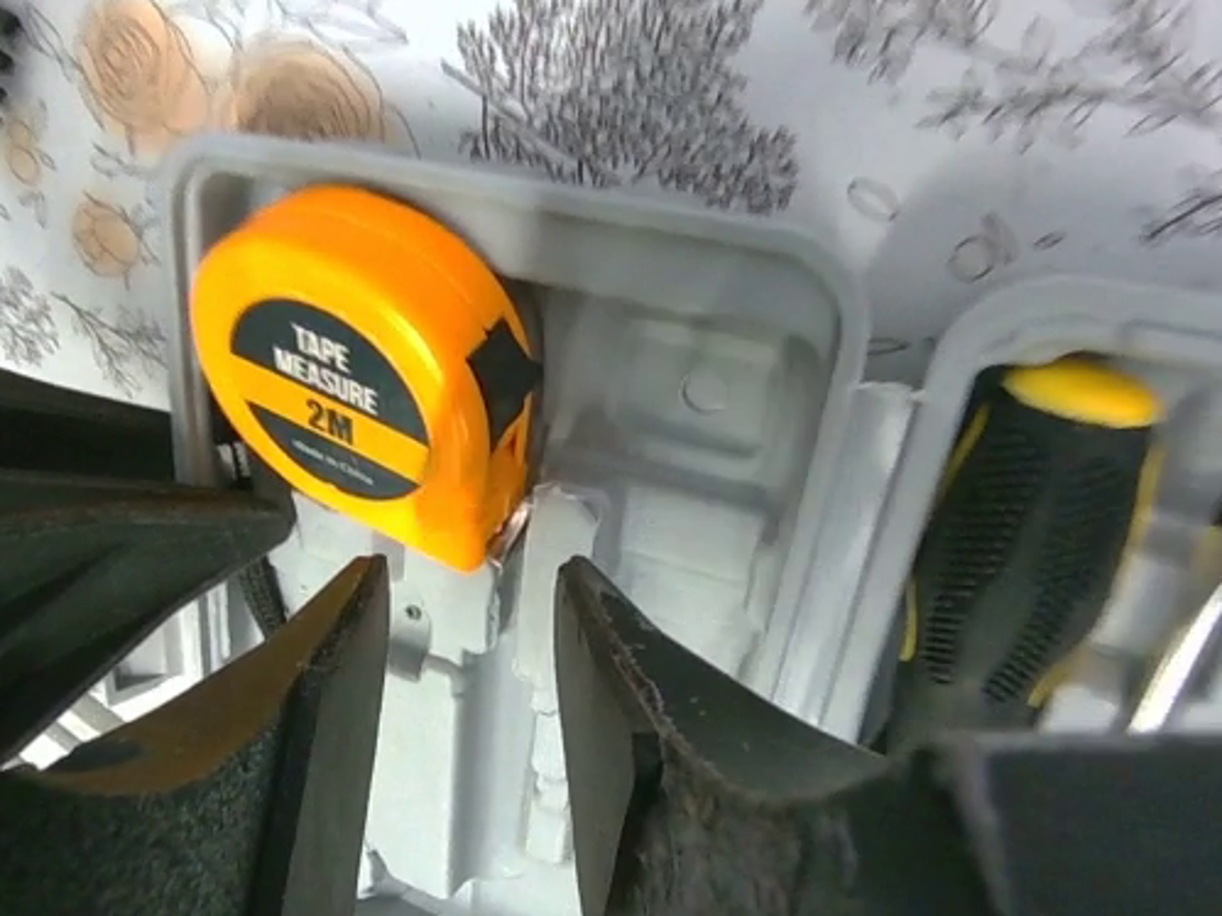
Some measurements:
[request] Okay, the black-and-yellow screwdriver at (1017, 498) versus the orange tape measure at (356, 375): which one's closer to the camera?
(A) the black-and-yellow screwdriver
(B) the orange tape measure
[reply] (A) the black-and-yellow screwdriver
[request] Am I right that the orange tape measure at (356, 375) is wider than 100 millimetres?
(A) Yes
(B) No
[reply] (B) No
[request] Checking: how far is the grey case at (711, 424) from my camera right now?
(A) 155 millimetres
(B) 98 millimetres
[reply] (A) 155 millimetres
